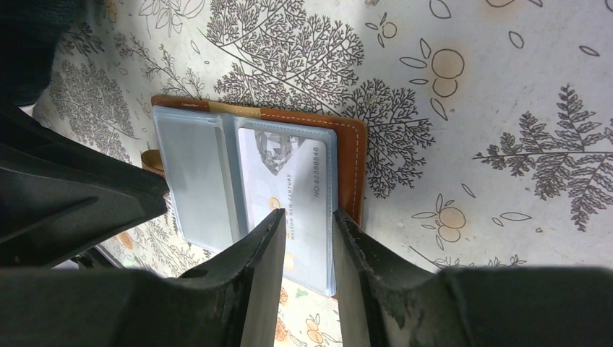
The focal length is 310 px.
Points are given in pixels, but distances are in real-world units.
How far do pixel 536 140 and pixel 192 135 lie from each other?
0.16 meters

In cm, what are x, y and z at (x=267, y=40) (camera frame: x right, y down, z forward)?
(-2.0, -6.4, 14.6)

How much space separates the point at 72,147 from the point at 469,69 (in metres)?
0.21

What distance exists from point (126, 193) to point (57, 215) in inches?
1.30

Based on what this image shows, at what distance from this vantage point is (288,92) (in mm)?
149

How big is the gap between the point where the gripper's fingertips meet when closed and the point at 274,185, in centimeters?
2.5

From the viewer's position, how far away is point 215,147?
0.17 m

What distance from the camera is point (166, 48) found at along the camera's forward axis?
0.19 meters

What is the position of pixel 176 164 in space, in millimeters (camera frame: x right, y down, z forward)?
(-84, -8, 197)

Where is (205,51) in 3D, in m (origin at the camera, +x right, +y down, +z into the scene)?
(-0.057, -0.069, 0.170)

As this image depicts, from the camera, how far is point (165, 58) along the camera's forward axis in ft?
0.63

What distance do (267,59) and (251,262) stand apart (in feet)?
0.34

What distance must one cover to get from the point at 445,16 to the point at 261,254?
0.316 feet

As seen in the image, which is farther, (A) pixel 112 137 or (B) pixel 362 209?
(A) pixel 112 137

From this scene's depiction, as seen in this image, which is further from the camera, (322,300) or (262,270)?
(322,300)

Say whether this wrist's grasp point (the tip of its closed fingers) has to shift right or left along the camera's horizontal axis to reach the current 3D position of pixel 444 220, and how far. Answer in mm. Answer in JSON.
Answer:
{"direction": "right", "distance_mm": 57}

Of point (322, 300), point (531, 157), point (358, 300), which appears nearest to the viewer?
point (358, 300)

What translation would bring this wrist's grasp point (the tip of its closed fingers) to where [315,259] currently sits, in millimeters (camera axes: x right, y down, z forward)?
(4, 25, 15)

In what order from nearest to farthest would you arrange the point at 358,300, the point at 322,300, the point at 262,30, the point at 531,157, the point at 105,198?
the point at 358,300
the point at 531,157
the point at 262,30
the point at 105,198
the point at 322,300

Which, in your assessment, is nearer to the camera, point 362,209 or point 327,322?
point 362,209

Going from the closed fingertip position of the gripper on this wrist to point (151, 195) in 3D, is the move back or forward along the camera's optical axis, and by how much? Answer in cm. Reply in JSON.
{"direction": "forward", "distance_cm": 3.3}

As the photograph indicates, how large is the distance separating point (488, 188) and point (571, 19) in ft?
0.18

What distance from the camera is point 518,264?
4.64 inches

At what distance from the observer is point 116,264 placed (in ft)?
1.33

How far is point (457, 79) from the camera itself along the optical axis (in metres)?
0.11

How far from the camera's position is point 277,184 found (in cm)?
16.0

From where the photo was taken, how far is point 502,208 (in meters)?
0.11
